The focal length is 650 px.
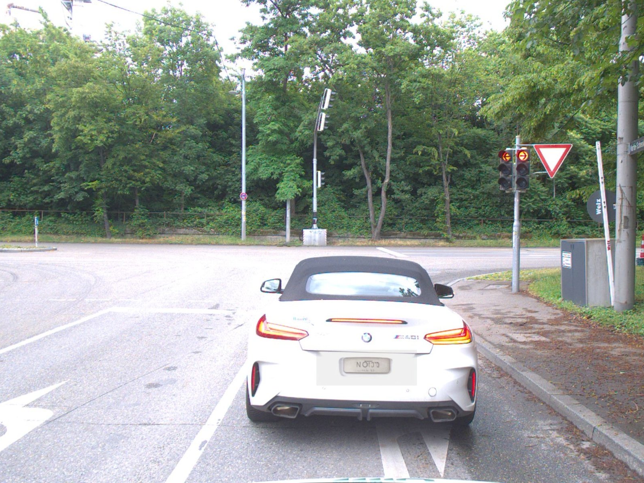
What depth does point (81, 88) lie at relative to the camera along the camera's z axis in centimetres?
3945

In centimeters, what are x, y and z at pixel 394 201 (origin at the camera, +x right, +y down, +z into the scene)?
(489, -259, 4377)

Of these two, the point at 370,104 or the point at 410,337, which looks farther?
the point at 370,104

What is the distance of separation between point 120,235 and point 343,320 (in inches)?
1500

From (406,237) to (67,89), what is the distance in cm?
2206

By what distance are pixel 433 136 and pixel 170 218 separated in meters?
17.3

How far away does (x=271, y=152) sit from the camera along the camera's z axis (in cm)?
4147

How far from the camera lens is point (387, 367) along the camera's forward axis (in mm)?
4604

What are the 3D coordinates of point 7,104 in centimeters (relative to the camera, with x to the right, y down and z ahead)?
(-2001, -830, 4218)

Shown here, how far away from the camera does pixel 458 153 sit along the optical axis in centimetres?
4204

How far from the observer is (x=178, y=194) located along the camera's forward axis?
4337 cm

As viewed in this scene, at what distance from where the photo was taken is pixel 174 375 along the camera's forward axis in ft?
23.0

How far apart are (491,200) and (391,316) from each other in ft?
124

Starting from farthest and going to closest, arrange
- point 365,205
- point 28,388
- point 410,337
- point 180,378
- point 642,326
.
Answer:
point 365,205
point 642,326
point 180,378
point 28,388
point 410,337

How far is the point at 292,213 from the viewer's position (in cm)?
4207

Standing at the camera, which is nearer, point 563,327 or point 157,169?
point 563,327

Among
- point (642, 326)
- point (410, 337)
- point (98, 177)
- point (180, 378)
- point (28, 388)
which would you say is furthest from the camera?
point (98, 177)

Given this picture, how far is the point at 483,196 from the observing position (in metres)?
40.9

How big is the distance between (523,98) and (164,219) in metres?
29.1

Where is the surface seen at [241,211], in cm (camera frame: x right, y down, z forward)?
(-519, -188, 4234)

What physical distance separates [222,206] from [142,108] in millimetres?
8507

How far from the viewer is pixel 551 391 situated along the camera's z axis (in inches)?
239

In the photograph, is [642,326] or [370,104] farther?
[370,104]
